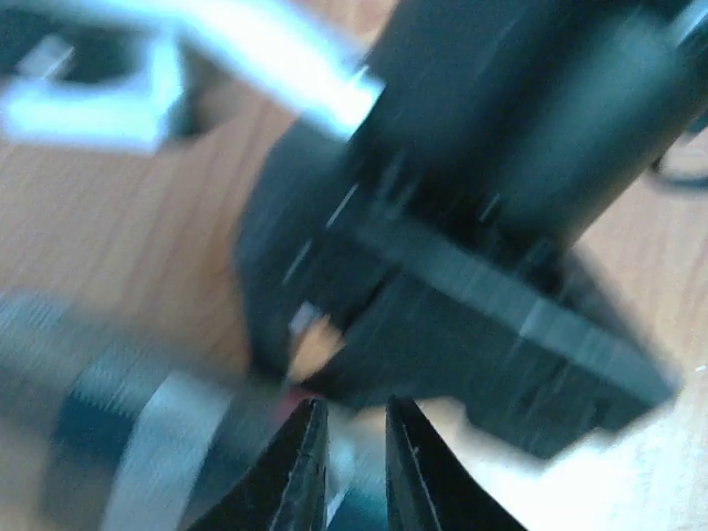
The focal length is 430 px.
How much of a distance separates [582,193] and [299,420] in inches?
2.47

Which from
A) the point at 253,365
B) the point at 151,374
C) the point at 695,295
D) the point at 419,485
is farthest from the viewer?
the point at 695,295

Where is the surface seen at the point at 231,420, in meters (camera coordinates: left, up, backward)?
(0.042, -0.054, -0.152)

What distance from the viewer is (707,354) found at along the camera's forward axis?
7.75 inches

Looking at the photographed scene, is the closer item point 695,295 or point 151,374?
point 151,374

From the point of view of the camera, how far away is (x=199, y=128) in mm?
94

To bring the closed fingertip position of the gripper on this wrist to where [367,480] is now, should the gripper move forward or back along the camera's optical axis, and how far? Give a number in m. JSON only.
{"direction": "forward", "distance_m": 0.050}

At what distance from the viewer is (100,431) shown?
0.14m

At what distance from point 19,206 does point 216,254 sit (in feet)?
0.24

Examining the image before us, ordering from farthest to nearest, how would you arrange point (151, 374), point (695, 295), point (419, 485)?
point (695, 295)
point (151, 374)
point (419, 485)

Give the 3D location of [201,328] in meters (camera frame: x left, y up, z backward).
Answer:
(0.055, -0.022, -0.159)

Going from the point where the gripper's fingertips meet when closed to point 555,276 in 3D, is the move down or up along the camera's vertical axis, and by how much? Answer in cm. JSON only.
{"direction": "up", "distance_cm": 3.3}

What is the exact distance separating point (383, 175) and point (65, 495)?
0.15 metres

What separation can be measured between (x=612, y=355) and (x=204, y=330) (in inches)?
5.27

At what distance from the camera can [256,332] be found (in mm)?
105

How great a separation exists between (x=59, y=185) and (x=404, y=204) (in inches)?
6.14

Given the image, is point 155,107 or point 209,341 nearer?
point 155,107

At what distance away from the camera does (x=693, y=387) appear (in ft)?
0.63

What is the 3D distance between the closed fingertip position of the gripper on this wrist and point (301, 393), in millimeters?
40

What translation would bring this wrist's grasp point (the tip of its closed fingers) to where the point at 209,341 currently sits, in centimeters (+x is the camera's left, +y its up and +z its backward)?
(5.3, 0.8, -6.3)

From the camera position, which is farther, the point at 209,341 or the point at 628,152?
the point at 209,341

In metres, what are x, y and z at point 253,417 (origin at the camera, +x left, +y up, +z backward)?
(0.034, -0.054, -0.154)

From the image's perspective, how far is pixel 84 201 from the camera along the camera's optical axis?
0.532ft

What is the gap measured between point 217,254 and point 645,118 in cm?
14.2

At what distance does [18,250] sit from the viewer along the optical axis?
15.3cm

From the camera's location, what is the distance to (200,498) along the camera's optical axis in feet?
0.47

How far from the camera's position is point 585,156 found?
65mm
